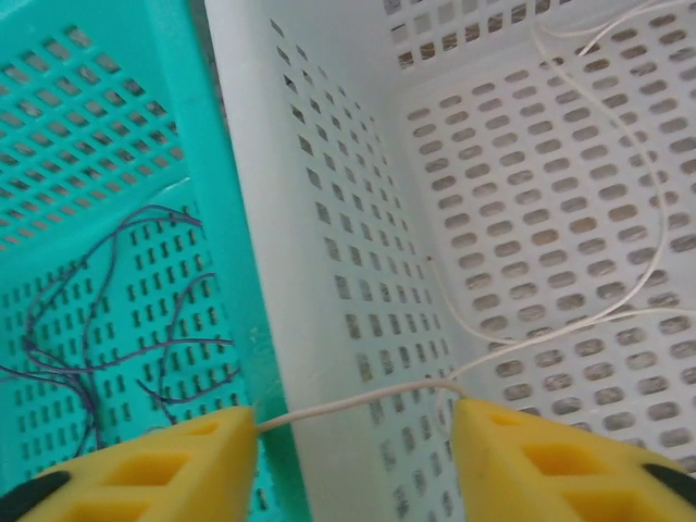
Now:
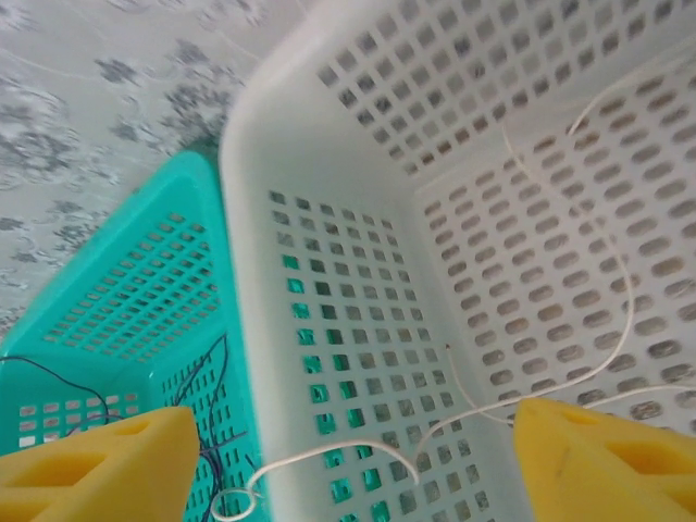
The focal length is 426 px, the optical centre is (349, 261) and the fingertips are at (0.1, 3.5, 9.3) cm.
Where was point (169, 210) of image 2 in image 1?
[72, 22]
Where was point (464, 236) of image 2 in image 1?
[455, 149]
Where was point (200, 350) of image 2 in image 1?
[71, 254]
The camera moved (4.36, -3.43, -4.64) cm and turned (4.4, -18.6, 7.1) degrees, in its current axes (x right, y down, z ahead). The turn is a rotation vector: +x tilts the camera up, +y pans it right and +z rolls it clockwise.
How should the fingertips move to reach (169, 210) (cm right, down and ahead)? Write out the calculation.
In image 1: (72, 22)
Lens distortion: small
Corrected for the turn = (72, 22) rotated by (-4.4, 18.6, -7.1) degrees = (225, 115)
Shift in y = 115 - 210 = -95 px
Pixels from centre = 115 - 261 = -146 px
Depth = (focal length * move down - pixels from centre * move ahead) / shift = (426 * (-3.43) - (-146) * (-4.64)) / (-95) = (-1461.18 - 677.44) / (-95) = -2138.62 / (-95) = 22.5 cm
Right of the camera = (x - centre x) * depth / focal length = (169 - 349) * 22.5 / 426 = -9.5 cm
Down from the camera = (y - centre y) * depth / focal length = (210 - 261) * 22.5 / 426 = -2.7 cm
Offset = (right, down, depth) - fingertips = (-9.5, -2.7, 22.5) - (0.1, 3.5, 9.3) = (-9.6, -6.2, 13.2) cm
Between the fingers? no
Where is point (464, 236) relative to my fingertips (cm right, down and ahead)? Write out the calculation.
In image 1: (455, 149)
Lens distortion: small
Corrected for the turn = (455, 149) rotated by (-4.4, 18.6, -7.1) degrees = (601, 147)
Shift in x = 601 - 464 = 137 px
Pixels from centre = 601 - 349 = 252 px
Depth = (focal length * move right - pixels from centre * move ahead) / shift = (426 * 4.36 - 252 * (-4.64)) / 137 = (1857.36 - (-1169.28)) / 137 = 3026.64 / 137 = 22.1 cm
Right of the camera = (x - centre x) * depth / focal length = (464 - 349) * 22.1 / 426 = 6.0 cm
Down from the camera = (y - centre y) * depth / focal length = (236 - 261) * 22.1 / 426 = -1.3 cm
Offset = (right, down, depth) - fingertips = (6.0, -1.3, 22.1) - (0.1, 3.5, 9.3) = (5.9, -4.8, 12.8) cm
Between the fingers? no
